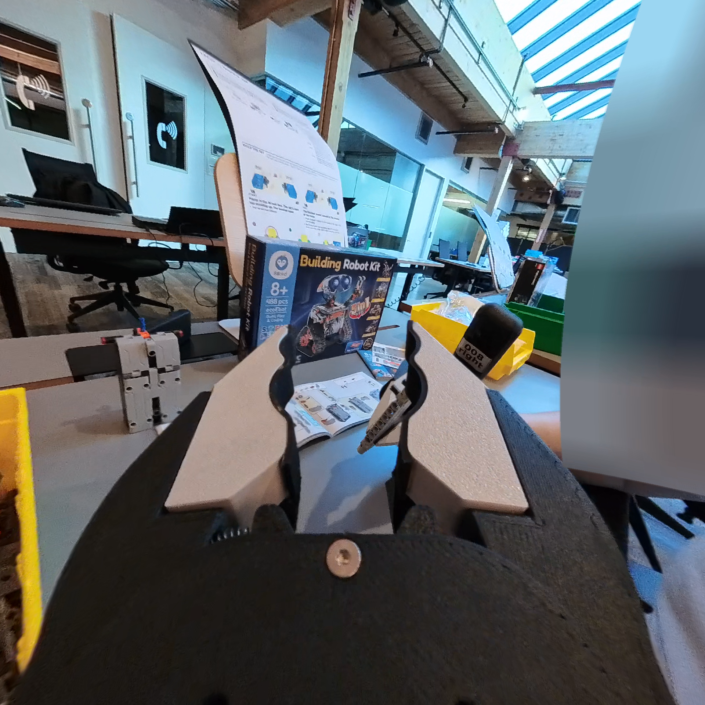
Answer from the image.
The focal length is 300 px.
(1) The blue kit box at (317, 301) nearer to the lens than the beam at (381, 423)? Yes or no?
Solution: no
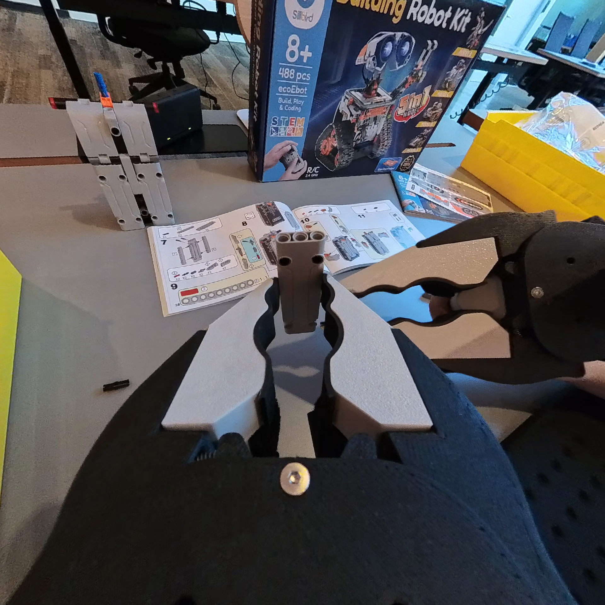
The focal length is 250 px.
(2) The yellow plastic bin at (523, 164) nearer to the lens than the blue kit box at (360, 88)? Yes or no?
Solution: no
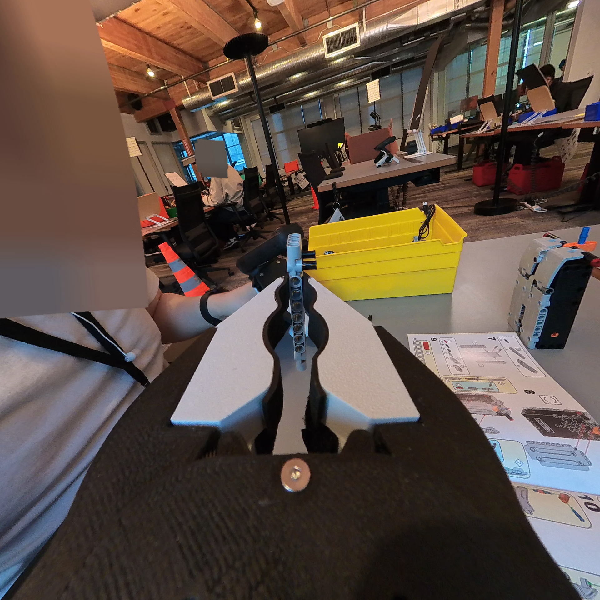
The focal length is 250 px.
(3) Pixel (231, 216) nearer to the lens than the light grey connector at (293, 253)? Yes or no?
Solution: no
